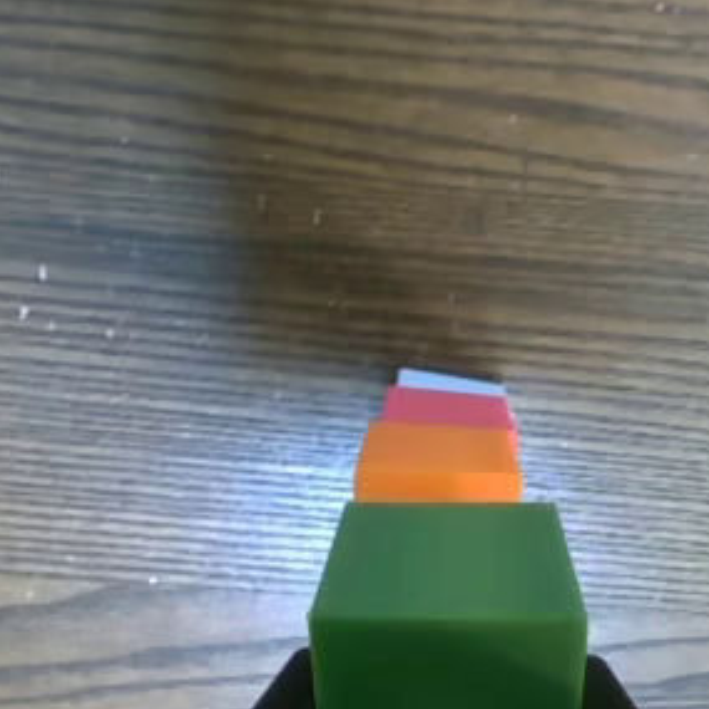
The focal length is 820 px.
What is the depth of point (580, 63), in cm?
18.0
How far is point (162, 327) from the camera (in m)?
0.195
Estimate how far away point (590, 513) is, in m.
0.211
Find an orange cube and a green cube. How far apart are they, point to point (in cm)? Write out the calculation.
Orange cube: pixel (429, 463), depth ≈ 13.2 cm
Green cube: pixel (451, 613), depth ≈ 7.8 cm
Gap across the image ≈ 1.4 cm
Depth gap = 13.2 − 7.8 = 5.4 cm
Straight-line distance = √(gap across the image² + depth gap²) = √(1.4² + 5.4²) = 5.6 cm
